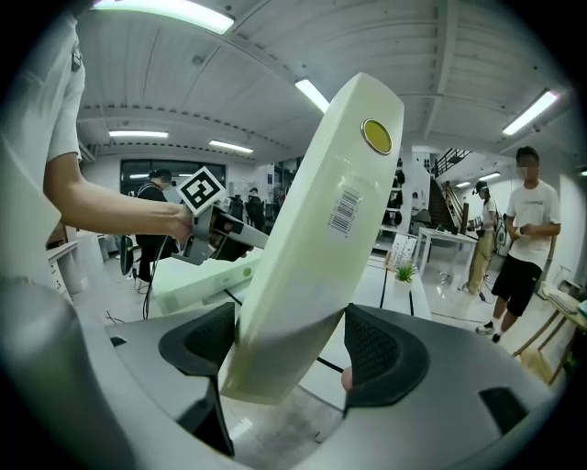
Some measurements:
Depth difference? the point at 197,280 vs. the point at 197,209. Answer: Something like 8 cm.
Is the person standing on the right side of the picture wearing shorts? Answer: Yes, black shorts.
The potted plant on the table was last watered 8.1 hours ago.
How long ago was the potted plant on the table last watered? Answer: 8.1 hours ago.
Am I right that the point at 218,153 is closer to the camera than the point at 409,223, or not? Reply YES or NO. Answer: NO
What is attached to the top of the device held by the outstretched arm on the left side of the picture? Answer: A black-and-white square marker.
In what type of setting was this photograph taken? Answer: It was taken in a large indoor workspace that resembles a workshop or laboratory.
